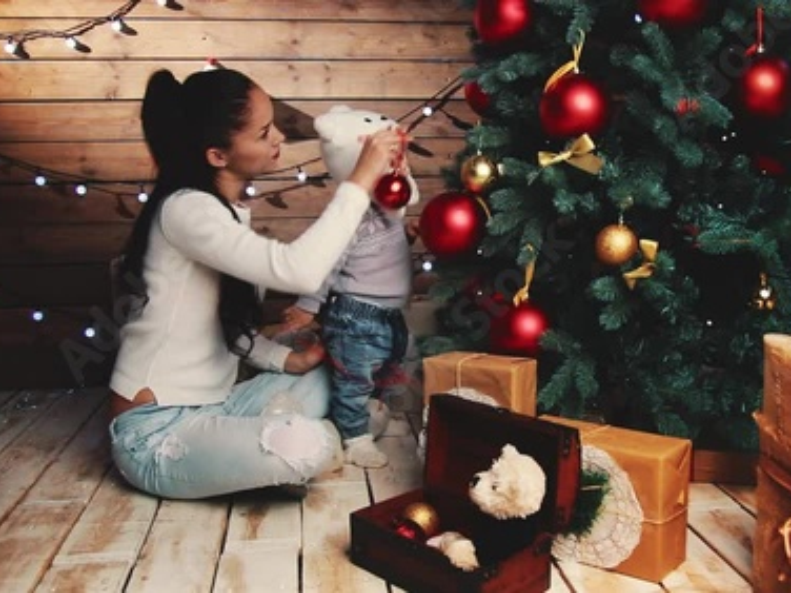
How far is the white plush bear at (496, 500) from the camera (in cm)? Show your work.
Edge pixels: (442, 554), (537, 461)
True span ≈ 21.1 cm
Span in the image = sqrt((537 - 442)^2 + (554 - 461)^2) = 133 px
Focal length ≈ 880 px
Depth = focal length * true span / span in the image = 880 * 21.1 / 133 = 139.6 cm
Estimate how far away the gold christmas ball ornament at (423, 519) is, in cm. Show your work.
Edge pixels: (408, 505), (437, 532)
True span ≈ 6.9 cm
Span in the image = sqrt((437 - 408)^2 + (532 - 505)^2) = 40 px
Depth = focal length * true span / span in the image = 880 * 6.9 / 40 = 151.8 cm
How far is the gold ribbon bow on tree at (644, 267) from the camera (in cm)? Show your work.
Edge pixels: (654, 240), (631, 289)
True span ≈ 11.1 cm
Span in the image = sqrt((654 - 631)^2 + (289 - 240)^2) = 54 px
Depth = focal length * true span / span in the image = 880 * 11.1 / 54 = 180.9 cm
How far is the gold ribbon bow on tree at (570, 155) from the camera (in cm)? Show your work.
Edge pixels: (537, 161), (603, 161)
True span ≈ 13.5 cm
Span in the image = 603 - 537 = 66 px
Depth = focal length * true span / span in the image = 880 * 13.5 / 66 = 180.0 cm
